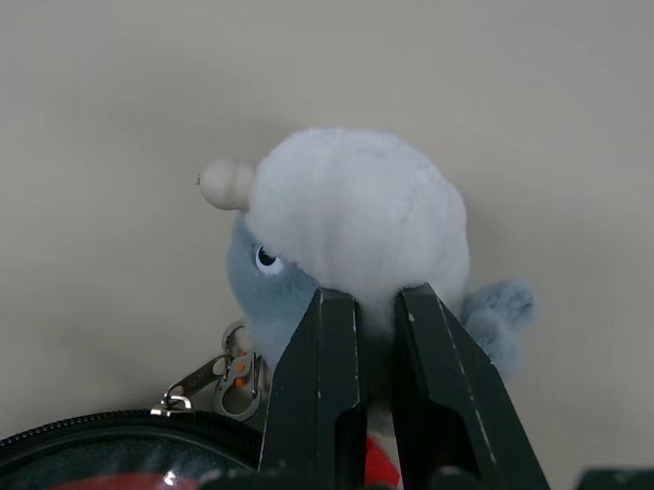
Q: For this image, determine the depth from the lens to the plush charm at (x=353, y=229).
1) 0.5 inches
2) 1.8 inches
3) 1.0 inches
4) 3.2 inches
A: 4
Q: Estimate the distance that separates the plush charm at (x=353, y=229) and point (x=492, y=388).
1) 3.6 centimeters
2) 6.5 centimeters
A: 1
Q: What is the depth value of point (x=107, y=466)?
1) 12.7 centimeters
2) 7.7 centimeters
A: 1
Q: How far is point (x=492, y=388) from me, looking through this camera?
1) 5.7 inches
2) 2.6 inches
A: 2
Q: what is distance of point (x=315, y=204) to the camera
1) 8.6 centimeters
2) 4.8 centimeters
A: 1
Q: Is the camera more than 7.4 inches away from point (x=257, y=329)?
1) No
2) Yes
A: 1
